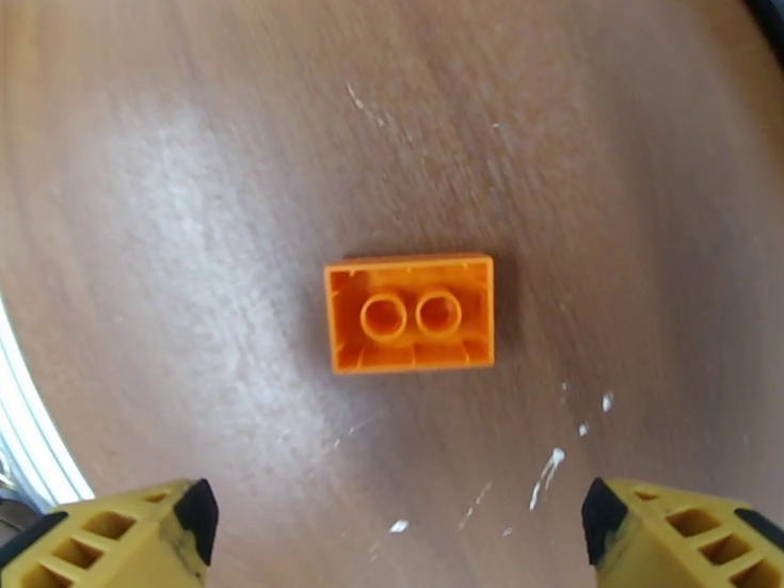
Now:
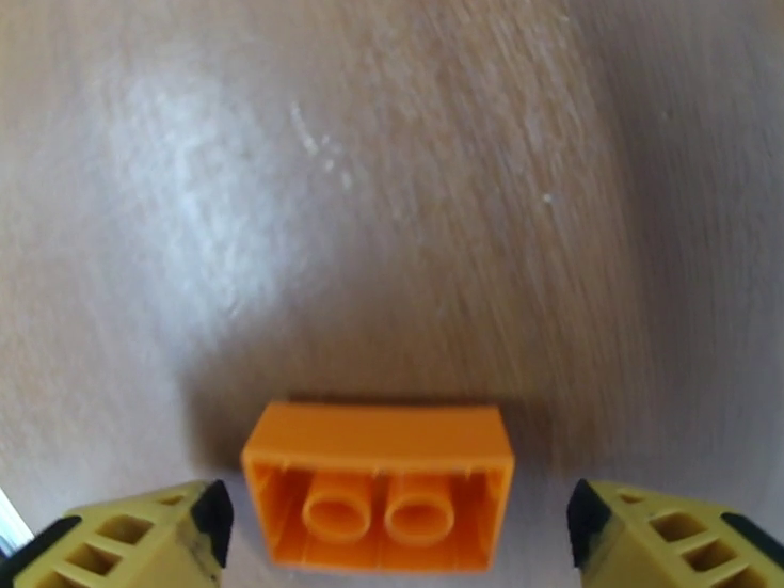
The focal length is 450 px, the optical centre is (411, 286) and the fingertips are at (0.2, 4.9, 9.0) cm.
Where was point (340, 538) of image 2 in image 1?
[386, 338]
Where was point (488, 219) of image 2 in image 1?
[462, 139]
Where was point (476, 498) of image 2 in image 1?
[474, 303]
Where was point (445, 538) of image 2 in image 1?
[456, 331]
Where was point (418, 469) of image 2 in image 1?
[435, 266]
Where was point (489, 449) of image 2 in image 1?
[476, 256]
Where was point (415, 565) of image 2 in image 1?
[439, 359]
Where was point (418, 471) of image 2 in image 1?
[435, 268]
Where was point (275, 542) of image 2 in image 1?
[340, 349]
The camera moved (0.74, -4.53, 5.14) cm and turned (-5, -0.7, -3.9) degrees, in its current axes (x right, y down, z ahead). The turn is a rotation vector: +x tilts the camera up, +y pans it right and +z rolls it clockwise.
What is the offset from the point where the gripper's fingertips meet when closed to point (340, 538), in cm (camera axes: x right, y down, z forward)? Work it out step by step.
Match in image 1: (386, 338)
Lens distortion: too large to triangulate
Depth by eye ≈ 7.7 cm
Right of the camera ≈ -1.4 cm
Down from the camera ≈ 4.9 cm
Offset = (right, down, depth) − fingertips = (-1.4, 4.9, 7.7) − (0.2, 4.9, 9.0) = (-1.6, 0.0, -1.3) cm
Between the fingers? yes
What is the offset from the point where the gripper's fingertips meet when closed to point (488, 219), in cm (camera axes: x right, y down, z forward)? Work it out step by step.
Match in image 1: (462, 139)
Lens distortion: too large to triangulate
Depth by eye ≈ 8.1 cm
Right of the camera = (x − centre x) × depth / focal length = (488 − 411) × 8.1 / 450 = 1.4 cm
Down from the camera = (y − centre y) × depth / focal length = (219 − 286) × 8.1 / 450 = -1.2 cm
Offset = (right, down, depth) − fingertips = (1.4, -1.2, 8.1) − (0.2, 4.9, 9.0) = (1.2, -6.1, -0.9) cm
Between the fingers? no
